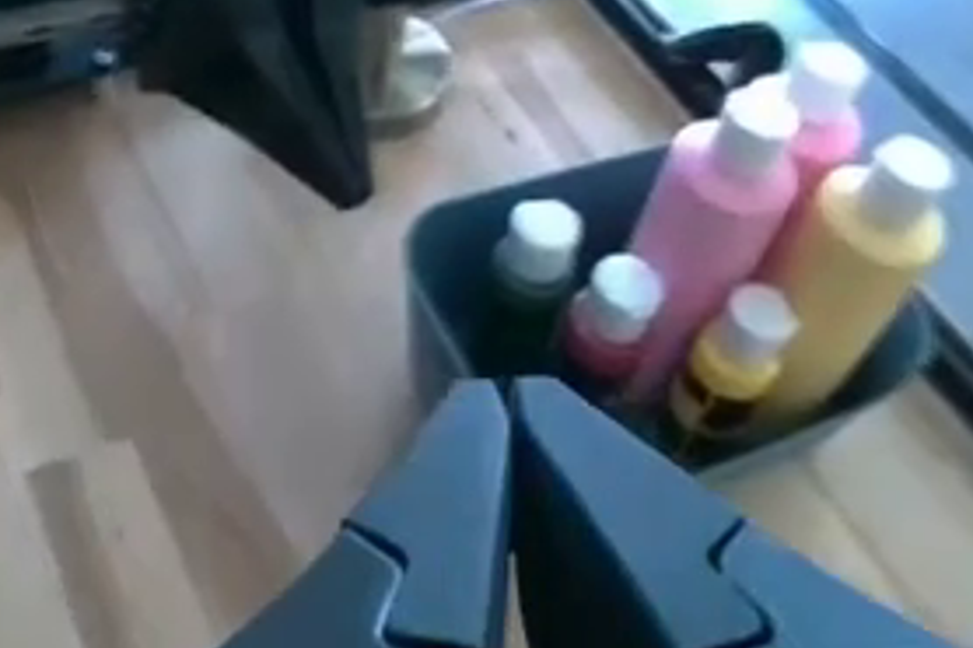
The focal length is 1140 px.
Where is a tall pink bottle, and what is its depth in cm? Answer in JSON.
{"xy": [722, 194], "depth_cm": 42.1}
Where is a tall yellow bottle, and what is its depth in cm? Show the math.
Pixel: (862, 246)
Edge pixels: (793, 242), (895, 315)
Size in the image = √((895 − 793)² + (315 − 242)²) = 125 px
True size ≈ 4.9 cm
Distance = focal length × true size / size in the image = 1140 × 4.9 / 125 = 44.7 cm
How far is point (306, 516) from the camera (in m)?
0.46
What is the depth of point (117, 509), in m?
0.45
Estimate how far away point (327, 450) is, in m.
0.48
